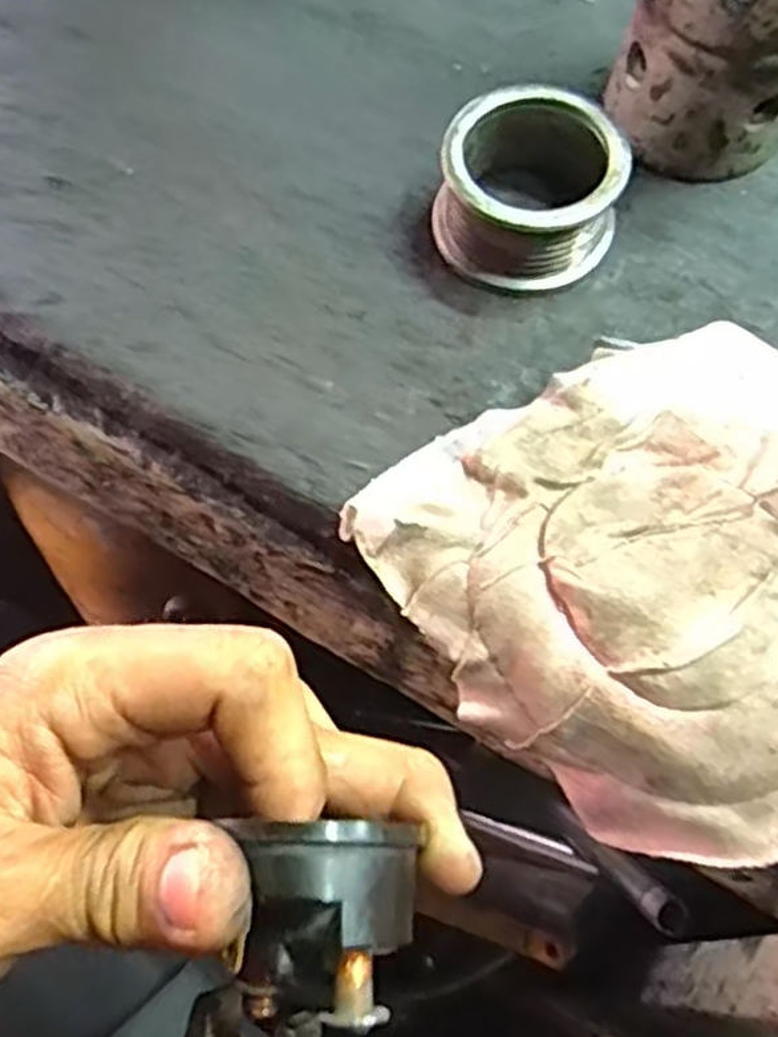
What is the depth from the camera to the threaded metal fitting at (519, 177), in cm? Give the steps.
Opposite edges: (530, 84), (530, 295)
Real size across the line of sight ~ 7.3 cm
Size in pixels = 295 - 84 = 211 px
Focal length ~ 930 px
Distance = focal length * real size / size in pixels = 930 * 7.3 / 211 = 32.2 cm
